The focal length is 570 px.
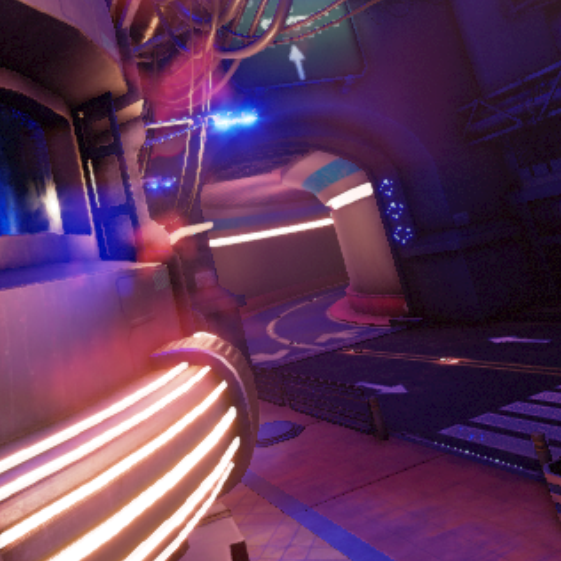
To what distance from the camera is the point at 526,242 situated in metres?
32.6

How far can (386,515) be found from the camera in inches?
491

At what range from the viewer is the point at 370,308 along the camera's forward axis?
134 feet

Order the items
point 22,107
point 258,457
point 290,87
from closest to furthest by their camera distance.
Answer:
point 22,107, point 258,457, point 290,87

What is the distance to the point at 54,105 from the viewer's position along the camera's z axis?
412cm

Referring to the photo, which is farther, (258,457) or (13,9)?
(258,457)

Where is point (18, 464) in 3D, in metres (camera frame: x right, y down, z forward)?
(-0.98, 0.67, 2.13)

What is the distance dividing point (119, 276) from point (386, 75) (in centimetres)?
2968

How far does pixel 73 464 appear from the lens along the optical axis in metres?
2.21

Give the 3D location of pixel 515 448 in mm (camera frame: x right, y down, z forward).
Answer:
(5091, 3563, 15127)

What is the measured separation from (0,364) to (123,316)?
0.97 meters

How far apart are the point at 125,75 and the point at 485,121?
2891 centimetres

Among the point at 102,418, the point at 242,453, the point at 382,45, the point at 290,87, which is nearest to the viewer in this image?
the point at 102,418

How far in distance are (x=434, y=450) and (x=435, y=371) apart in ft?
27.3

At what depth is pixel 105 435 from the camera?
240 cm

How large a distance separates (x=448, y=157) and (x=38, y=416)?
103 feet

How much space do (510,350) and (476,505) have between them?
517 inches

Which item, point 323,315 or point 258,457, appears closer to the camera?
point 258,457

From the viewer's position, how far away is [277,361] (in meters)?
32.0

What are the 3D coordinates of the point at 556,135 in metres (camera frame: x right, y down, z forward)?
(13.49, -7.54, 30.69)

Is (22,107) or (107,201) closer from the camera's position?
(22,107)

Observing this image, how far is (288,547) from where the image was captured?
11824mm

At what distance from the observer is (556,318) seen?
27937mm
